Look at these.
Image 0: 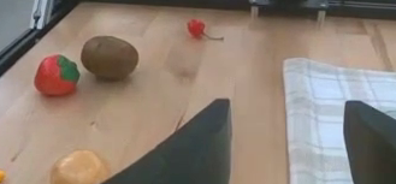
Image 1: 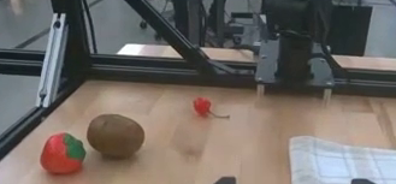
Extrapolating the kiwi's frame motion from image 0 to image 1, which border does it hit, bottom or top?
Bottom
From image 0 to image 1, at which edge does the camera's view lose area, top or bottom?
Bottom
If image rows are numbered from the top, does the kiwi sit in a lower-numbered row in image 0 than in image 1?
Yes
